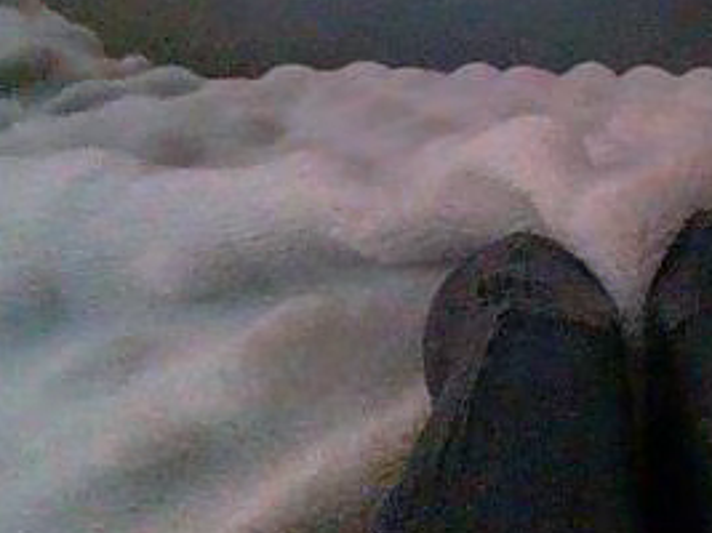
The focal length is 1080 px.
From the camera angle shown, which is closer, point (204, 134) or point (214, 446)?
point (214, 446)

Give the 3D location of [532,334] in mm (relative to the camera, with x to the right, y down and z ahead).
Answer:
(12, 5, 73)

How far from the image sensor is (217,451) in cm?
10.4

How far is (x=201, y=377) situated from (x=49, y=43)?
0.407ft

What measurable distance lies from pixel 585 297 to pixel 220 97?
119 mm

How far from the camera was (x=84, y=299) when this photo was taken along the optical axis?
125mm

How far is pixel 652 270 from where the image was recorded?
0.089 m

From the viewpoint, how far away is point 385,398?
0.105 m

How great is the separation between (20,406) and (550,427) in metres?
0.070

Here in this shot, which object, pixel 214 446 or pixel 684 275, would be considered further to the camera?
pixel 214 446

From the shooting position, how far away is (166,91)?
19.8cm

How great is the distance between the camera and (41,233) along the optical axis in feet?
0.424

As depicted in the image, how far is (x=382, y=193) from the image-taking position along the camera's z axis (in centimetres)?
11.6

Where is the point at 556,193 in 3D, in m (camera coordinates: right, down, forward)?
(0.020, -0.007, 0.104)

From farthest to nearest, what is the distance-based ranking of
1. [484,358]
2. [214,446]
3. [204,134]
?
[204,134], [214,446], [484,358]

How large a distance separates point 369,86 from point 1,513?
0.326 ft

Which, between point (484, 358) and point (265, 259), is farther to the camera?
point (265, 259)

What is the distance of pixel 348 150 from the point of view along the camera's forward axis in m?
0.145

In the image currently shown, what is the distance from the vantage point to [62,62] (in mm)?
210

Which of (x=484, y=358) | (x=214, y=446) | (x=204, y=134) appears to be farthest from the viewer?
(x=204, y=134)

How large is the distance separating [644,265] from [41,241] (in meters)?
0.071

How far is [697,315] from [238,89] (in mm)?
130

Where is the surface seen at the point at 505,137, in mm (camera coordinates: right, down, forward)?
(16, -14, 115)
